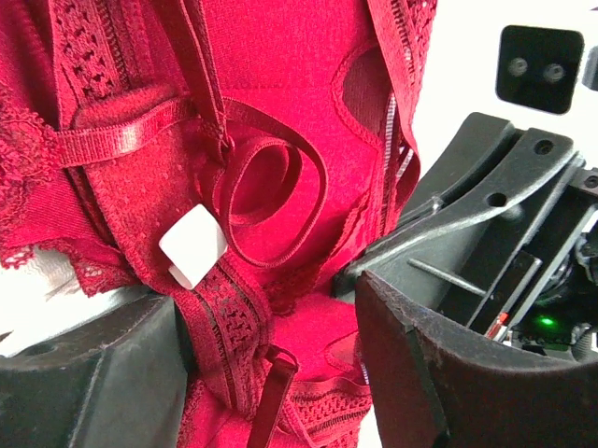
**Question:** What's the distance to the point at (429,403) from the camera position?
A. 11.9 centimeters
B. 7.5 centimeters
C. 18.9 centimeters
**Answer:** B

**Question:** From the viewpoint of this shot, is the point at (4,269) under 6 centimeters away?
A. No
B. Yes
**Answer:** A

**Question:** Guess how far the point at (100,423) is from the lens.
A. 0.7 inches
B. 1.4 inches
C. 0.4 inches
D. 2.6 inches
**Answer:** D

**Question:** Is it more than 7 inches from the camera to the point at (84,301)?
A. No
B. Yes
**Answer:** A

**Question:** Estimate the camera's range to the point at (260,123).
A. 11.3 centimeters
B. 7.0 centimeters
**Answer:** A

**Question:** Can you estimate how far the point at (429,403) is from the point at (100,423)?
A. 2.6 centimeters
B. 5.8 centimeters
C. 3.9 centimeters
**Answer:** B

